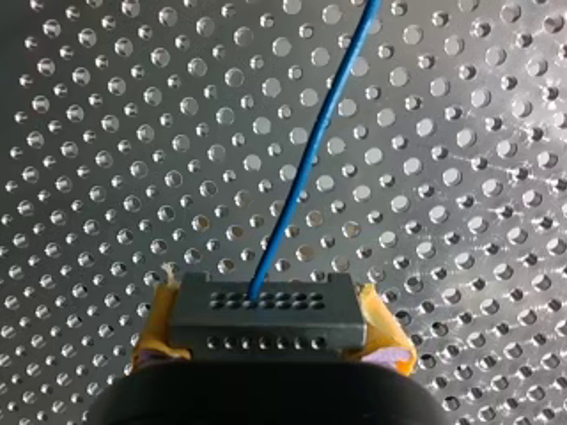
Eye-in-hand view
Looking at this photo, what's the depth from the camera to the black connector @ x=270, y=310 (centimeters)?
12
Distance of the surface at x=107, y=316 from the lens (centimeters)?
31
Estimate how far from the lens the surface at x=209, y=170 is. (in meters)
0.29
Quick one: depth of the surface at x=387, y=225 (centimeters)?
28
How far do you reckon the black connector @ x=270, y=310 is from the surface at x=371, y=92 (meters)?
0.18
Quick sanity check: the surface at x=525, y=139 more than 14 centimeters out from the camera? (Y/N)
Y
